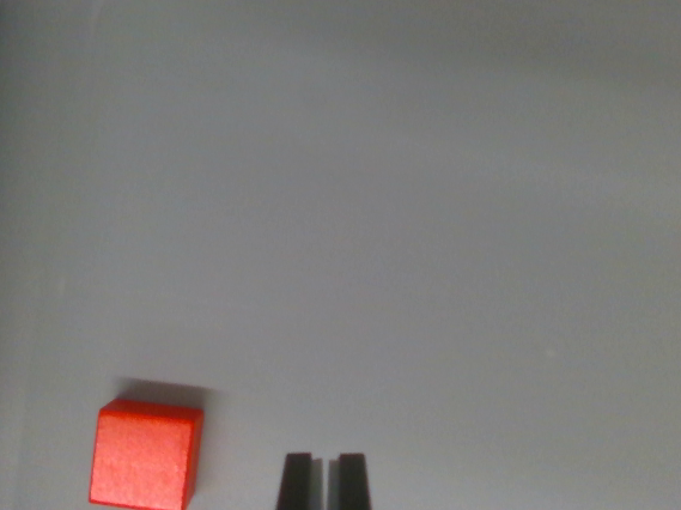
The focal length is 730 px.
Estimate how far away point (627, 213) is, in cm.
34.4
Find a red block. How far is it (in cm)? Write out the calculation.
Location: (146, 443)
Edge pixels: (95, 450), (197, 462)
Apparent span = sqrt((197 - 95)**2 + (462 - 450)**2) = 103 px
Physical span ~ 4.6 cm
Depth = focal length * physical span / apparent span = 730 * 4.6 / 103 = 32.6 cm
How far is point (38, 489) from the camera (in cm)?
35.7
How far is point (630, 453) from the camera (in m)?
0.35
